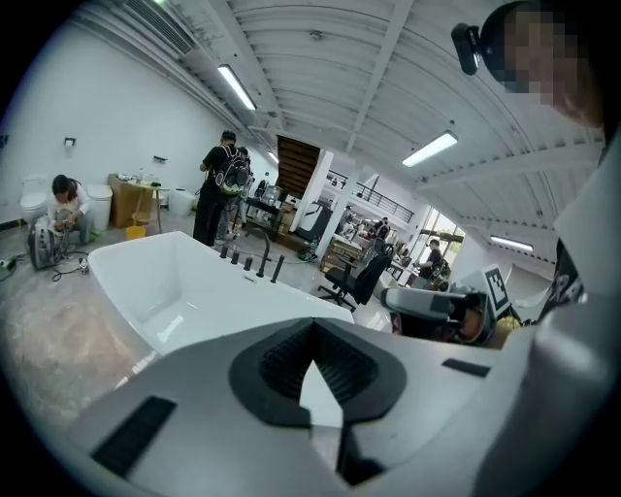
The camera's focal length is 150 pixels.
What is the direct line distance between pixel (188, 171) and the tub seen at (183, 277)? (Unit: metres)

2.96 m

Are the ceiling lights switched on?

Yes, the ceiling lights are on.

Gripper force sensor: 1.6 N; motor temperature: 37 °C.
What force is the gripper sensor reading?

The gripper force sensor reads 1.6 N.

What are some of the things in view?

A bathtub, toilets, an office chair, a bucket, a backpack, people and ceiling lights.

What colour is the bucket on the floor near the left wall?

The bucket is orange-yellow.

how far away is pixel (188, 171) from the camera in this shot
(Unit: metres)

2.43 m

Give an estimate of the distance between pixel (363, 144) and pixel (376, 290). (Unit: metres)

2.92 m

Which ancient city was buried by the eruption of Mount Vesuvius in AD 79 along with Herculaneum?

Pompeii was buried by that eruption.

